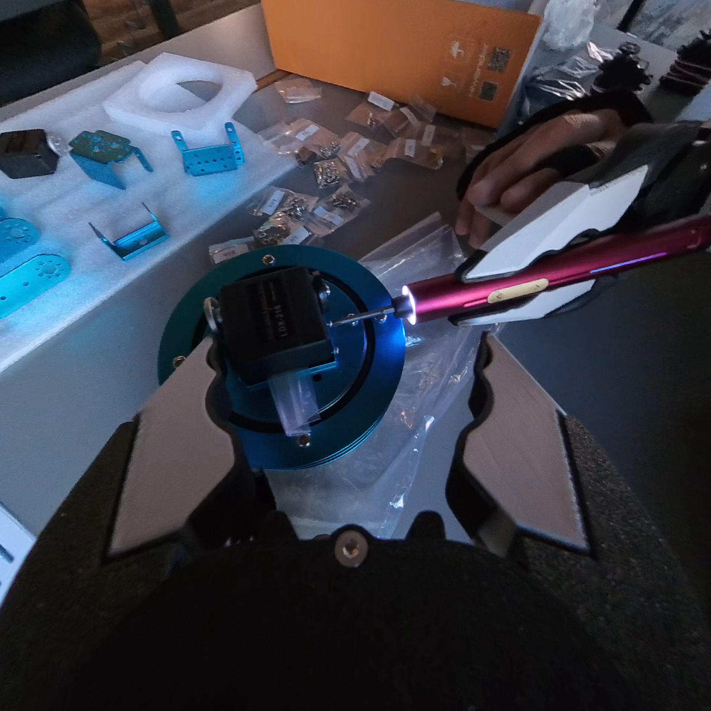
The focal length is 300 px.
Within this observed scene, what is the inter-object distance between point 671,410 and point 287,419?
267 millimetres

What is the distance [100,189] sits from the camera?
28.3 cm

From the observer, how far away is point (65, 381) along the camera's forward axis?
0.21 meters

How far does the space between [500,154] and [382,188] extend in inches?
4.82

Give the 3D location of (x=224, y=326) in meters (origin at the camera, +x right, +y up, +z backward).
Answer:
(-0.054, 0.012, -0.123)

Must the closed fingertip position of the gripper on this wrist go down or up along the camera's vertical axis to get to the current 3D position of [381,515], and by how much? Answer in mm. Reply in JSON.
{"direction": "down", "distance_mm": 113}

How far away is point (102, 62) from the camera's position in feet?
5.64

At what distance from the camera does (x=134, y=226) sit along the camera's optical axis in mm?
267

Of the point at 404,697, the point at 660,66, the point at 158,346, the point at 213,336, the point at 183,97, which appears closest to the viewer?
the point at 404,697

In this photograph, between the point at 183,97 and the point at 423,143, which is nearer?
the point at 423,143

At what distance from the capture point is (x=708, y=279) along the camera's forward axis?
25.6 cm

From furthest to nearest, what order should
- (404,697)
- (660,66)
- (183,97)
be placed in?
(660,66) > (183,97) > (404,697)

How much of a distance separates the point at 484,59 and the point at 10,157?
450 millimetres

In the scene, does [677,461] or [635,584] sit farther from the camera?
[677,461]

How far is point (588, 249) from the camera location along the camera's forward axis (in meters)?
0.14

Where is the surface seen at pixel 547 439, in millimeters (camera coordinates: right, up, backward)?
(49, -22, -77)

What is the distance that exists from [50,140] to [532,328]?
47.1 centimetres

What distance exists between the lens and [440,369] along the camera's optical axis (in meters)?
0.22

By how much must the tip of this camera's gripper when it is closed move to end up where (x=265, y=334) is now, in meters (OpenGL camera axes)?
(-0.037, -0.006, 0.031)

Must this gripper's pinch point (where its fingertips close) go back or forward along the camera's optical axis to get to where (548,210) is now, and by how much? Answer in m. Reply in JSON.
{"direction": "back", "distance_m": 0.023}

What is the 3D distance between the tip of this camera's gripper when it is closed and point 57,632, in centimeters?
12.9

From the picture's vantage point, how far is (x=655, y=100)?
354 mm

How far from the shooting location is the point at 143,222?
269 millimetres

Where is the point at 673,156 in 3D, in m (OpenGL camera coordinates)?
(0.152, 0.095, -0.143)

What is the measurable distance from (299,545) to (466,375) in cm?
19.2

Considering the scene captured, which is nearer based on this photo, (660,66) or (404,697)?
(404,697)

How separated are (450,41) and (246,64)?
258mm
